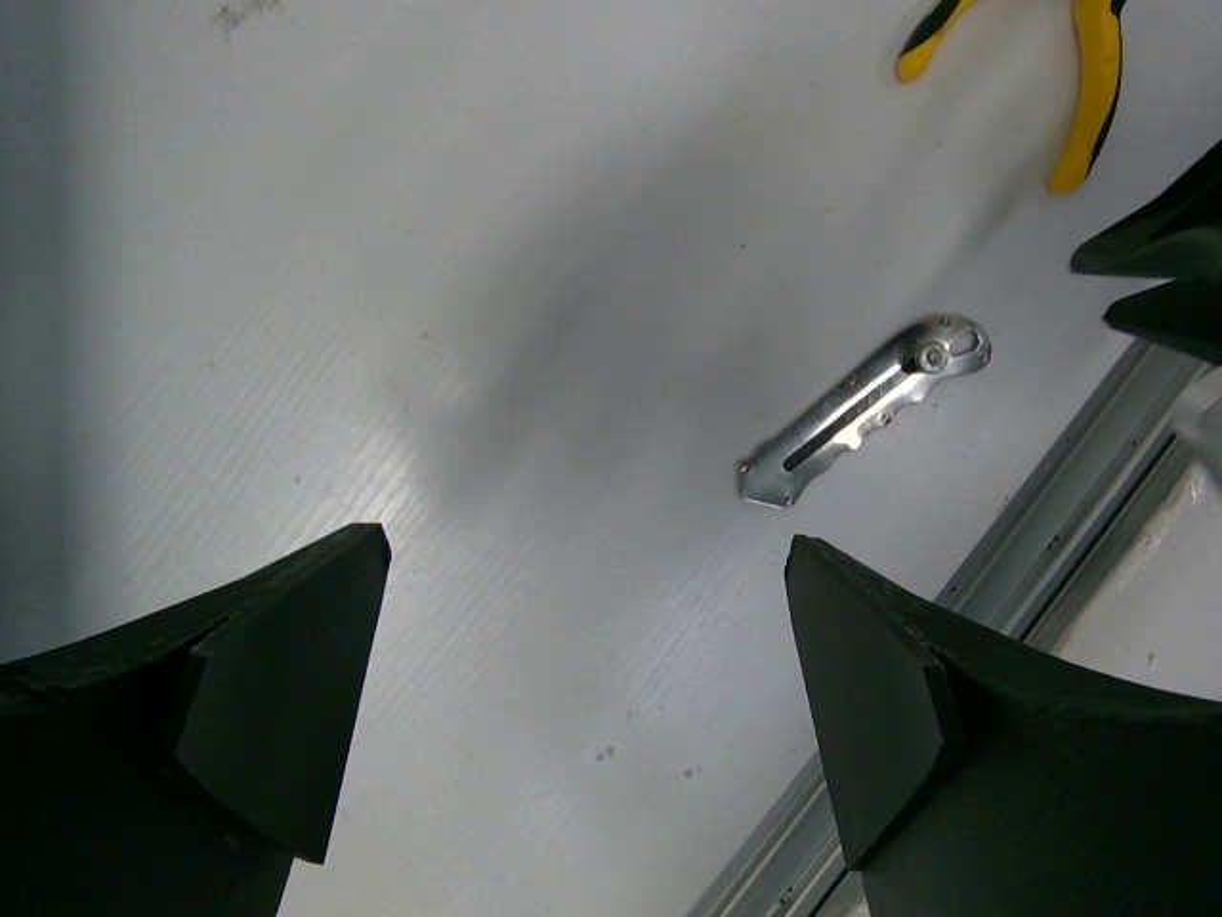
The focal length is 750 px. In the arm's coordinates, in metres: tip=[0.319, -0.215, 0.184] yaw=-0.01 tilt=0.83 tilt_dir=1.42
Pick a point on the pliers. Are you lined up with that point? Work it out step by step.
Pliers: pixel (919, 56)
Where the gripper would land if lowered straight down: (537, 479)
Offset right in the picture ≈ 0.158 m
Offset up in the picture ≈ 0.180 m
Picture right, in the arm's axes = (cos(yaw), sin(yaw)) = (cos(-0.01), sin(-0.01)) = (1.000, -0.010)
Picture up, in the arm's axes = (-sin(yaw), cos(yaw)) = (0.010, 1.000)
Move = offset right · picture right + offset up · picture up = 0.158 · (1.000, -0.010) + 0.180 · (0.010, 1.000) = (0.160, 0.178) m
Target = tip + move = (0.319, -0.215) + (0.160, 0.178) = (0.479, -0.037) m
Distance to move = √(0.160² + 0.178²) = 0.239 m
Lined up (within 0.02 m)? 0.239 ≥ 0.02, so no
